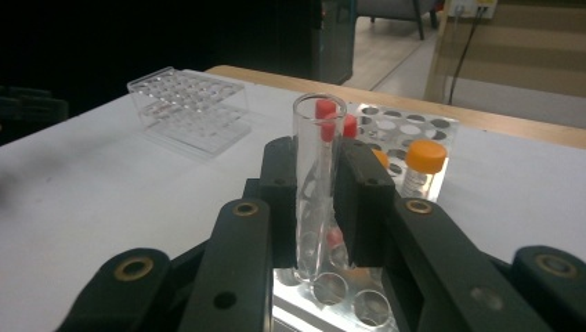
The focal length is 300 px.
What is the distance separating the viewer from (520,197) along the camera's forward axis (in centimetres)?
31.0

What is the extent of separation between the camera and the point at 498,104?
5.984 feet

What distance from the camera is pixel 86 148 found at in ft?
1.413

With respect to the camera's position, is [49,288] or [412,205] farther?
[49,288]

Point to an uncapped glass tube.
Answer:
(315,173)

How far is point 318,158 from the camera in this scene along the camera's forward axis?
89mm

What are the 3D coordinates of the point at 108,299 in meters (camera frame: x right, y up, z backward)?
(-0.031, -0.022, -0.050)

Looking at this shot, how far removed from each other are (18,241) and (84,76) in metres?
0.714

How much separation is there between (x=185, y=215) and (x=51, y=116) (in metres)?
0.188

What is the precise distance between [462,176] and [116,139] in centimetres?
47.2

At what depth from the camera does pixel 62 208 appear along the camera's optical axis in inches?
13.12

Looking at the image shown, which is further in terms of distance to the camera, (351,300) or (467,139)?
(467,139)

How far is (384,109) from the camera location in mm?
324

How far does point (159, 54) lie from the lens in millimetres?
1036

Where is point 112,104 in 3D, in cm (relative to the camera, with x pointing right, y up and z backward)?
(-33.1, 11.3, -54.9)

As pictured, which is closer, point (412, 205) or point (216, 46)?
point (412, 205)

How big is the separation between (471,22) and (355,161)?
151.1 centimetres

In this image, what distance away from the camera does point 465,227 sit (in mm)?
284
